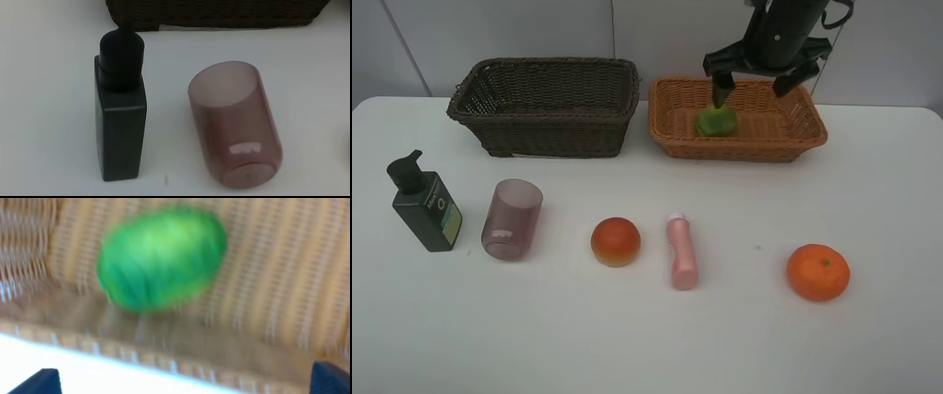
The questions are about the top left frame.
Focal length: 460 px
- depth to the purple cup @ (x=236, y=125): 15 inches
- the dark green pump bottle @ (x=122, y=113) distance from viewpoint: 13 inches
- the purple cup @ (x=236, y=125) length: 4 inches
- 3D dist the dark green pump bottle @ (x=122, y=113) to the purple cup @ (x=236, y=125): 4 inches
